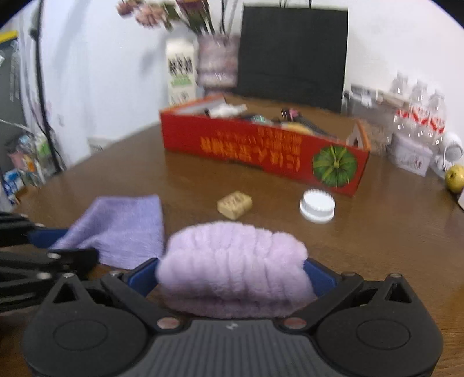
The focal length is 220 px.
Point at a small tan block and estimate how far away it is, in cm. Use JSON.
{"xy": [232, 206], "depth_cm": 21.7}
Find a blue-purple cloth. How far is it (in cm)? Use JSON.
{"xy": [124, 228], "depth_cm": 18.6}
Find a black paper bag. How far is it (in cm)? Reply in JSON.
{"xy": [292, 52], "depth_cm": 36.6}
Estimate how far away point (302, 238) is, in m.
0.198
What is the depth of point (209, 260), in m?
0.111
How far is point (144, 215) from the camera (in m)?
0.202
